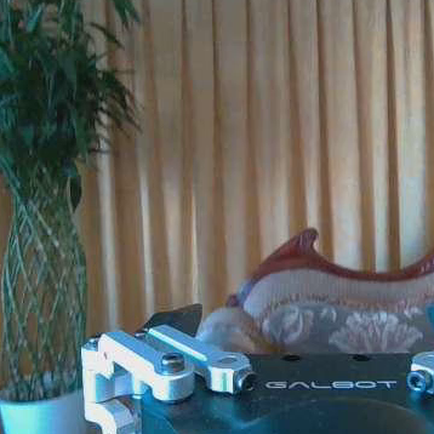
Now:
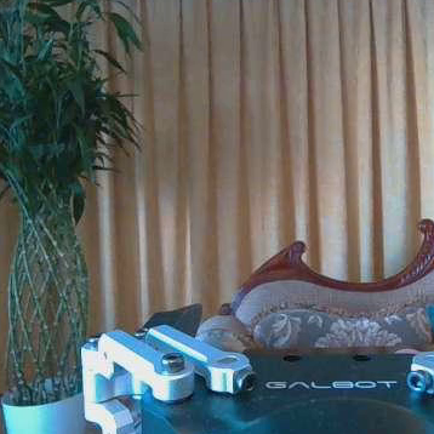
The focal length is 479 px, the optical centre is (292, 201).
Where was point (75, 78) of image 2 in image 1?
[68, 53]
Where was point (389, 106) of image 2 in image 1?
[406, 82]
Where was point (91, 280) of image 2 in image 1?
[92, 270]
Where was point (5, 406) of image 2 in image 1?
[1, 403]
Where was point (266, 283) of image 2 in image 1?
[275, 272]
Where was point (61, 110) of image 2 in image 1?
[52, 89]
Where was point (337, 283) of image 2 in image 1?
[351, 272]
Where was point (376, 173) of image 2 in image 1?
[392, 155]
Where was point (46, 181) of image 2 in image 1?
[39, 165]
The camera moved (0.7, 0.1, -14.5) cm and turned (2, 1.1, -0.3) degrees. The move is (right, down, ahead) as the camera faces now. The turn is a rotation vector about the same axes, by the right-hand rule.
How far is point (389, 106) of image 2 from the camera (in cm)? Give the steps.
Same point in image 1: (406, 82)
Lens distortion: small
Corrected for the turn = (406, 82) rotated by (-2, -1.1, 0.3) degrees = (396, 101)
Parallax in x = 396 − 389 = 7 px, too small to triangulate
Estimated depth ≈ 258.3 cm
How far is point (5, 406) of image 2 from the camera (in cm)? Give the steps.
Same point in image 1: (1, 403)
Lens distortion: small
Corrected for the turn = (1, 403) rotated by (-2, -1.1, 0.3) degrees = (-18, 424)
Parallax in x = -18 − 5 = -23 px
Pixels from centre = -18 − 292 = -310 px
Depth = (focal length × move right − pixels from centre × move ahead) / parallax = (479 × 0.7 − (-310) × (-14.5)) / (-23) = (335.3 − 4495) / (-23) = -4159.7 / (-23) = 180.9 cm
